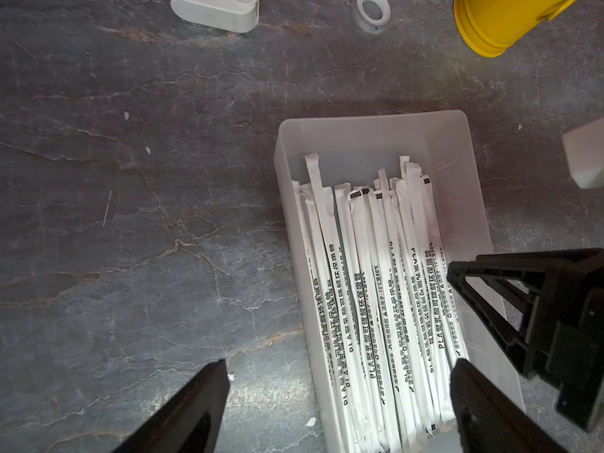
The yellow cup — depth?
A. 0.291 m B. 0.931 m C. 0.429 m D. 0.632 m
Answer:
A.
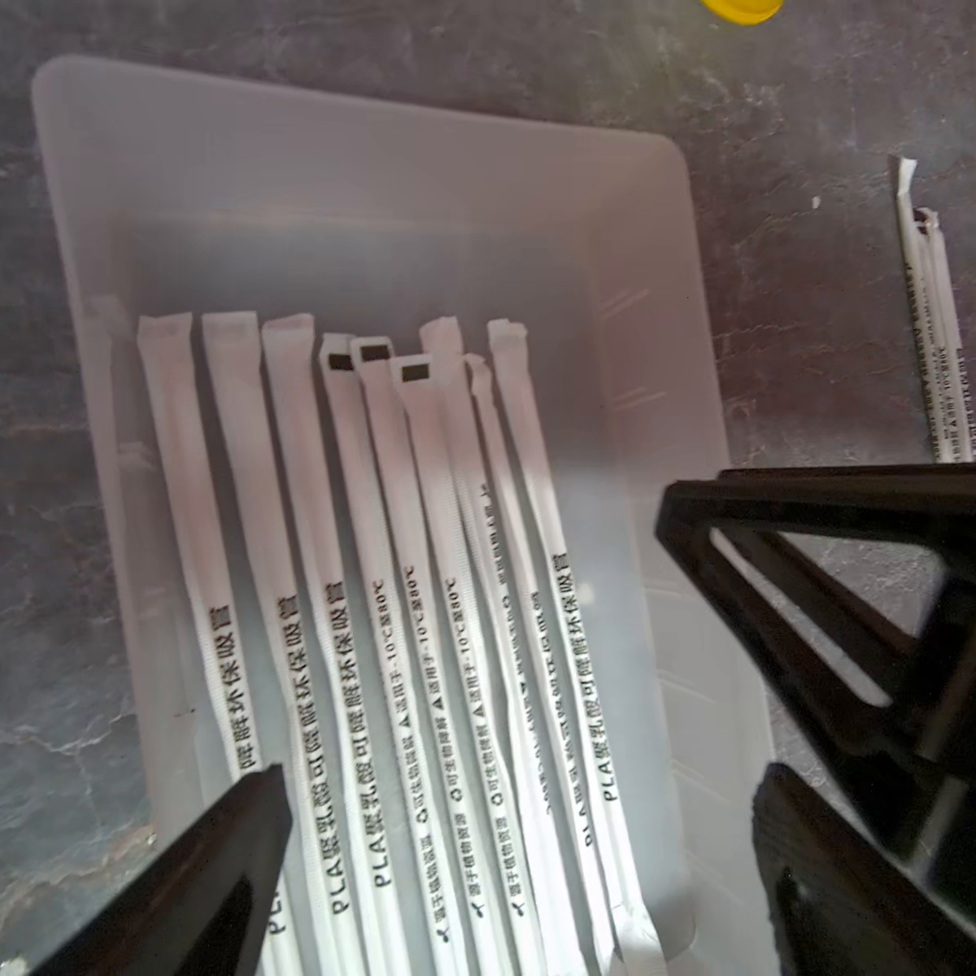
The translucent storage box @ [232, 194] — depth?
A. 0.172 m B. 0.800 m C. 0.371 m
Answer:
A.
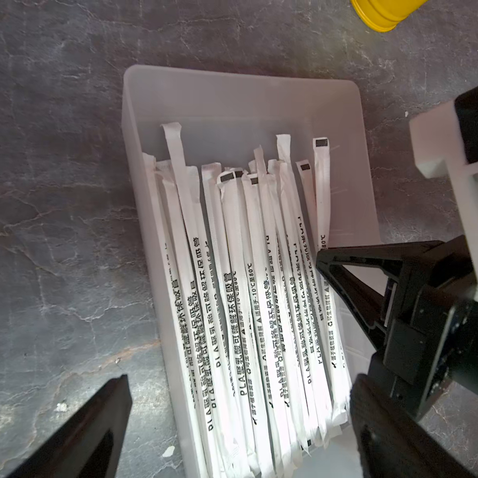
The storage box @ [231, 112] — depth?
A. 0.436 m B. 0.867 m C. 0.110 m D. 0.219 m
Answer:
D.
